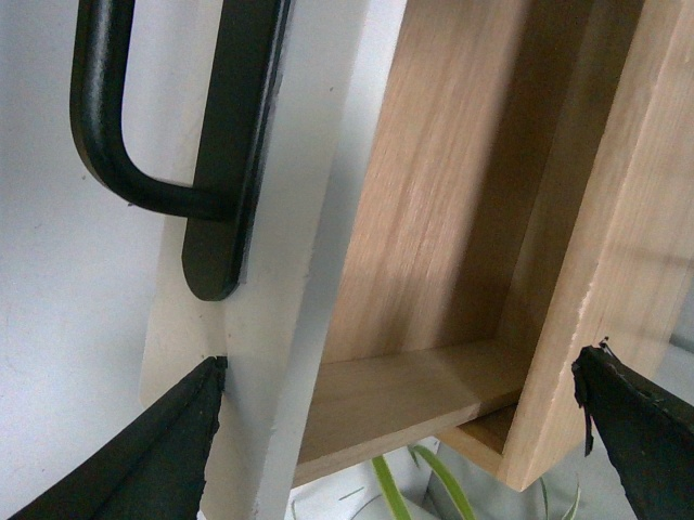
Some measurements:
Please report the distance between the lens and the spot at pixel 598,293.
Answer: 155 millimeters
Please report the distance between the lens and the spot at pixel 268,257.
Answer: 89 millimeters
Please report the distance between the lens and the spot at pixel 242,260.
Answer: 96 millimeters
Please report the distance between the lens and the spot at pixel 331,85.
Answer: 77 millimeters
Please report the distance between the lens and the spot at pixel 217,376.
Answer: 96 millimeters
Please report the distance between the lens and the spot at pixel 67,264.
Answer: 225 millimeters
